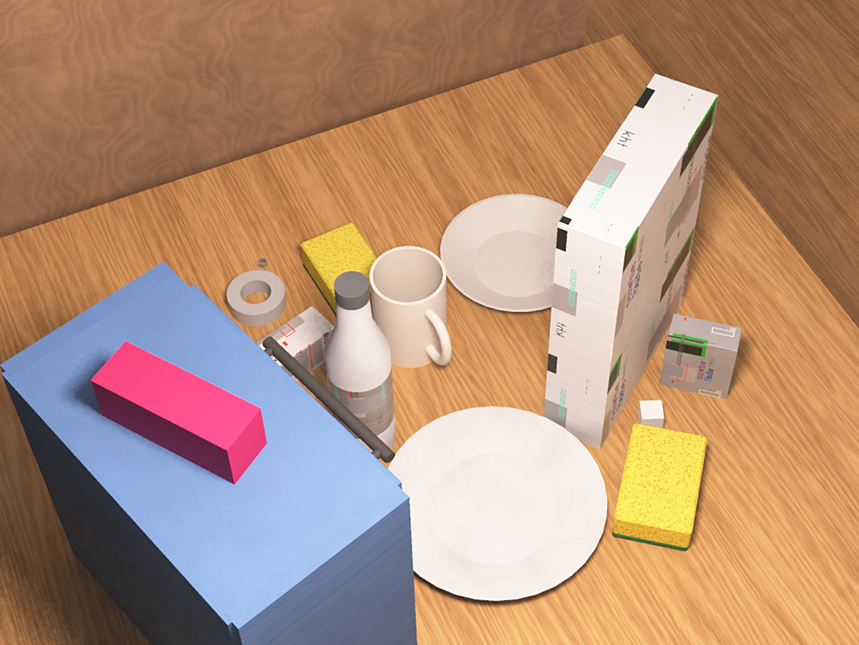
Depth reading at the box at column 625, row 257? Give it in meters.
1.26 metres
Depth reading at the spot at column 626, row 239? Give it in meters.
1.25 metres
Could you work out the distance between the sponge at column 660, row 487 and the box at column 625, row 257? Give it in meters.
0.26 metres
